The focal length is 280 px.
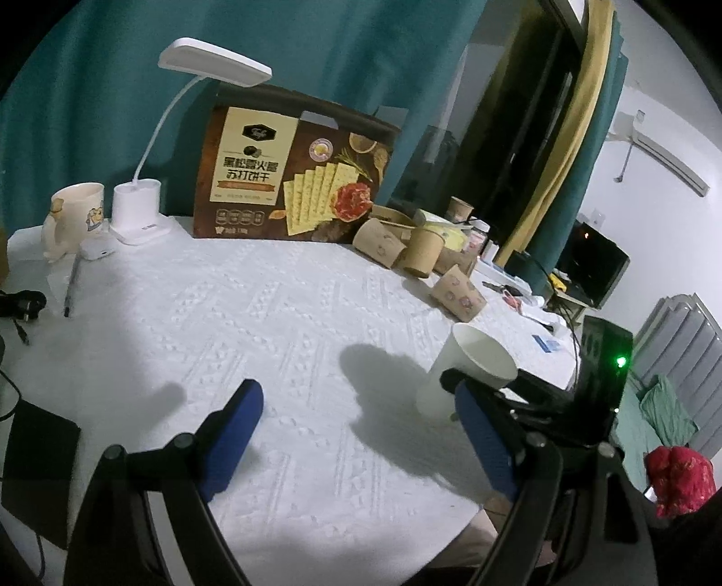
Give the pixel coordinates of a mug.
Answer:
(77, 217)

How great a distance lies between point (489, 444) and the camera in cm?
7.9

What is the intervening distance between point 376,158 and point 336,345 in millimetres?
346

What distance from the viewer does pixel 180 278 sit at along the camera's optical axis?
0.295 m

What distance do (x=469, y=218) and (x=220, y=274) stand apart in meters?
0.686

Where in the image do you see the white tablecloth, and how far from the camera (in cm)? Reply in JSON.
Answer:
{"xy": [293, 316], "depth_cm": 32.1}

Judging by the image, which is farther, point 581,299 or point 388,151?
point 581,299

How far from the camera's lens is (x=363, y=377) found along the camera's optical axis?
28.2cm

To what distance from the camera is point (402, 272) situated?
52.4 centimetres

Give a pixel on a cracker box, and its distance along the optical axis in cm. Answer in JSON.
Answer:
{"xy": [293, 180], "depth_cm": 40.5}

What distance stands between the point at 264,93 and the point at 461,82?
1358 mm

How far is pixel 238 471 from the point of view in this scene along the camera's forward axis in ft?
0.525

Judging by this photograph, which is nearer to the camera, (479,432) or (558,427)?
(479,432)

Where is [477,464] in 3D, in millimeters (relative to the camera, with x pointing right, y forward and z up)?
(120, 228, -159)

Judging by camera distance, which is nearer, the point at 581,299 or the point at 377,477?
the point at 377,477

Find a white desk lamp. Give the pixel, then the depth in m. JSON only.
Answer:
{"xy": [136, 212], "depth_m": 0.305}

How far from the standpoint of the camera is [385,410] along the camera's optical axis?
255 mm

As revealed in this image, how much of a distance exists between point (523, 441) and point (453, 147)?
1.474m

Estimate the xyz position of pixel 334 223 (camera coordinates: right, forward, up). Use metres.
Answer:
(-0.043, 0.499, 0.156)

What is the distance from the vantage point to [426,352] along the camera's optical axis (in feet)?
1.152

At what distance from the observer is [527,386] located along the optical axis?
22.3cm
